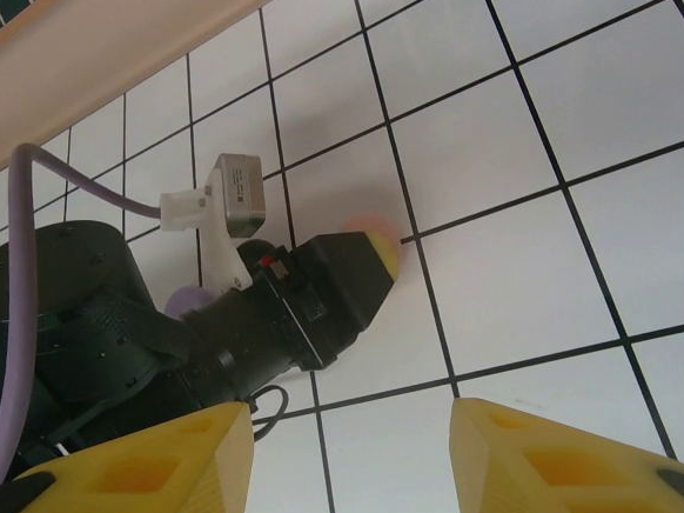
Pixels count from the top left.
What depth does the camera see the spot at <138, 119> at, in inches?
20.6 in
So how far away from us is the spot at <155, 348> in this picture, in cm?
17.6 cm
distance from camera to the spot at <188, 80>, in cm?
49.9 cm
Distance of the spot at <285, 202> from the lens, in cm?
39.3 cm
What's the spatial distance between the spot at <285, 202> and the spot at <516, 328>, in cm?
20.9 cm
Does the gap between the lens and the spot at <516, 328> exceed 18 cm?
Yep
